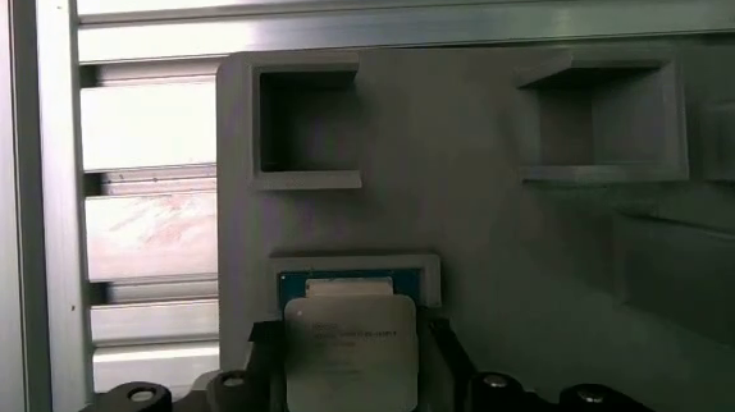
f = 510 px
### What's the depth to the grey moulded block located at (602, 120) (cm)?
18

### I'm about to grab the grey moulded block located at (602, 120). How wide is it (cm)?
5

